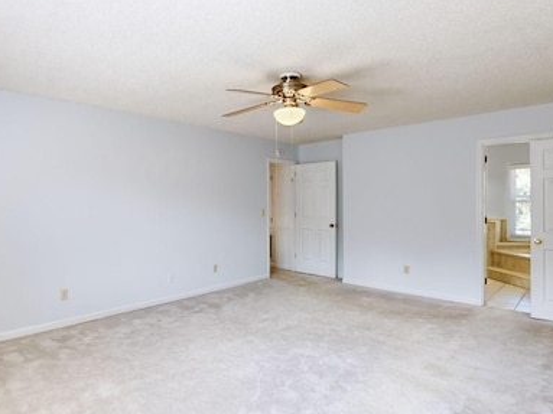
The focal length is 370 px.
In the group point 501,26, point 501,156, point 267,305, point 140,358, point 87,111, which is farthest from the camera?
point 501,156

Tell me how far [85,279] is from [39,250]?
0.60m

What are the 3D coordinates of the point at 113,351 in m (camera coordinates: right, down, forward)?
(-1.44, 1.27, 3.04)

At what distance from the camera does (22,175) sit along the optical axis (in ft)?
10.5

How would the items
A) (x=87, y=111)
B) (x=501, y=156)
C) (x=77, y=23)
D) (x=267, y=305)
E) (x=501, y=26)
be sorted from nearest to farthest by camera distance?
(x=77, y=23)
(x=501, y=26)
(x=87, y=111)
(x=267, y=305)
(x=501, y=156)

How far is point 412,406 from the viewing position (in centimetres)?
256

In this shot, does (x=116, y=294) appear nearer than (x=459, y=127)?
Yes

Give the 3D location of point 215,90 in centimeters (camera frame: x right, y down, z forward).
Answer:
(-59, -111, 342)

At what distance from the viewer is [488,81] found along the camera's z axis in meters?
3.59

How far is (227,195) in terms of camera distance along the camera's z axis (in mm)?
5494

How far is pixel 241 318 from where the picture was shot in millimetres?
4131

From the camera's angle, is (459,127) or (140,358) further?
(459,127)

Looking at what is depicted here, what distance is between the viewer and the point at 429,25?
2377 millimetres

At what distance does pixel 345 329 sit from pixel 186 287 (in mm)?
2119

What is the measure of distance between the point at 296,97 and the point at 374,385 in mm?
2188

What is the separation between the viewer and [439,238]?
530 centimetres

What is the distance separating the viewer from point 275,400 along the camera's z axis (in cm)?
249

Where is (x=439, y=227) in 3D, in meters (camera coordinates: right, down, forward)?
(2.07, 0.26, 5.30)

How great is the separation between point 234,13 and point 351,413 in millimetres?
2495

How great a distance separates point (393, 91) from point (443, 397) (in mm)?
2597

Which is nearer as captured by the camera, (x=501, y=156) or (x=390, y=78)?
(x=390, y=78)

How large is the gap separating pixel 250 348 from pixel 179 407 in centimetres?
108

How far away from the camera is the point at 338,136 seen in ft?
20.2
